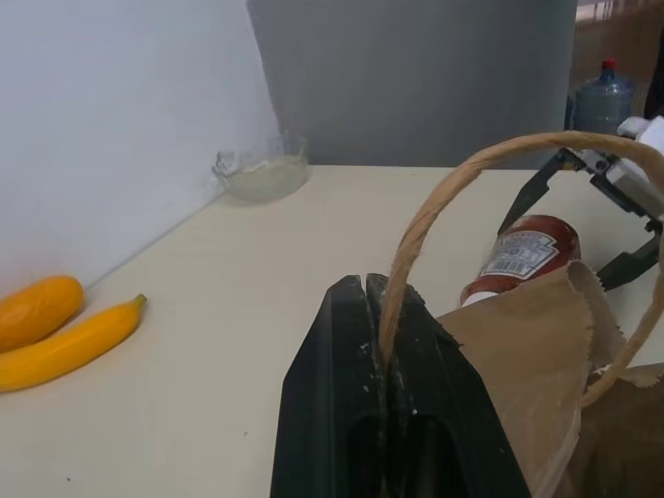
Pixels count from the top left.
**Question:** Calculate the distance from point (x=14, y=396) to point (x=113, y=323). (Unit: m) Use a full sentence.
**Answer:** Point (x=14, y=396) and point (x=113, y=323) sit about 0.116 metres from each other.

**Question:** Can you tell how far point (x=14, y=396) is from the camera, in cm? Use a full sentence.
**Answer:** Along the camera's viewing axis, point (x=14, y=396) is 40.8 centimetres out.

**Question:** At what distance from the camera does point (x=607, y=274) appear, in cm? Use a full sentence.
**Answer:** The range from the camera to point (x=607, y=274) is 27.3 centimetres.

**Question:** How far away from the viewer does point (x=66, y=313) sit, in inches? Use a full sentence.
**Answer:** Point (x=66, y=313) lies at roughly 19.2 inches from the camera.

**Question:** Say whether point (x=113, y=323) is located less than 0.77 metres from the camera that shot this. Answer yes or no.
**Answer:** yes

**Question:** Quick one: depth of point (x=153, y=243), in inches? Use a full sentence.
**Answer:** The range from the camera to point (x=153, y=243) is 25.3 inches.

